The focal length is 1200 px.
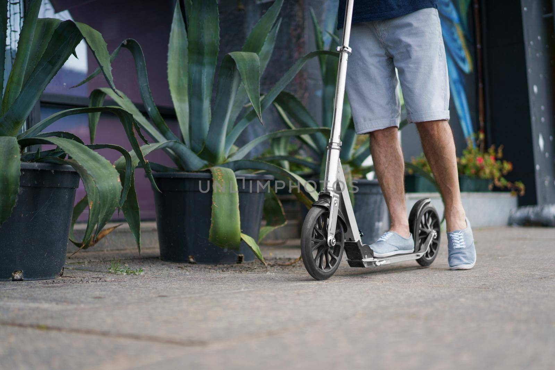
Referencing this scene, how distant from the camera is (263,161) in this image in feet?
19.0

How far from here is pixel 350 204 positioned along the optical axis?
399 centimetres

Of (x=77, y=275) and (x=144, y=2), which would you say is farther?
(x=144, y=2)

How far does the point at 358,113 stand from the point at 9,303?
198cm

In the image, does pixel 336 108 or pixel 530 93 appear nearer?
pixel 336 108

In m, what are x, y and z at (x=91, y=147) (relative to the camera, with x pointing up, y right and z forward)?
(0.12, -0.60, 3.87)

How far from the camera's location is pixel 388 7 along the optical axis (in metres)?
4.17

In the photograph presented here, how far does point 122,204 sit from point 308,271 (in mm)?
640

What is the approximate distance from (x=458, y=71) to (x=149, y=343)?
35.8 ft

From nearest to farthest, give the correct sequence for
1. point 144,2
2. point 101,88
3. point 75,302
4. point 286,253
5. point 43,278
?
1. point 75,302
2. point 43,278
3. point 101,88
4. point 286,253
5. point 144,2

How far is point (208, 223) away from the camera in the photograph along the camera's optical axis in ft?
15.8

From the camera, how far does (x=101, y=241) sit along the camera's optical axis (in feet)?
19.1

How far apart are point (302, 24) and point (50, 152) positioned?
492cm

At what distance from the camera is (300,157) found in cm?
793

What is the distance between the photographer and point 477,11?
1316 cm

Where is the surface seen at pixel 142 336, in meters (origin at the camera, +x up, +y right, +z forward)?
(-0.26, -0.23, 2.08)

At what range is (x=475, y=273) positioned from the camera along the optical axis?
13.2ft

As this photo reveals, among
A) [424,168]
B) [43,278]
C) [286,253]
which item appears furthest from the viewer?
[424,168]

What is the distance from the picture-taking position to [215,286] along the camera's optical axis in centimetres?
344

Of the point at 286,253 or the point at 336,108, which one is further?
the point at 286,253

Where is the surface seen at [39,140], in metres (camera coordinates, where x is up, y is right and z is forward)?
(0.13, -0.70, 3.55)

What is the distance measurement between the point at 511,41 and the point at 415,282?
954cm

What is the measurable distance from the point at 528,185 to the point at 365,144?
241 inches
